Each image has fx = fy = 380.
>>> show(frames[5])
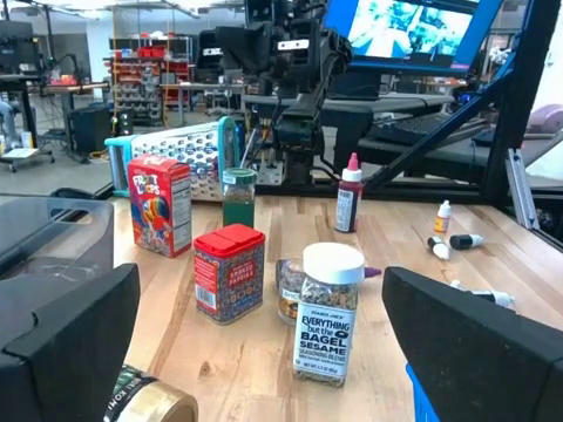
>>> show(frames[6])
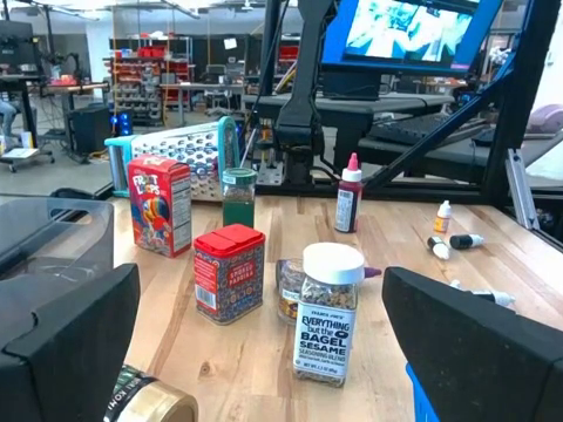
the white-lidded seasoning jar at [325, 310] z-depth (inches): 11.9
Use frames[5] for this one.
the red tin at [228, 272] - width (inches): 2.9
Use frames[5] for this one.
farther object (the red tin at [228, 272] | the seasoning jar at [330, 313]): red tin
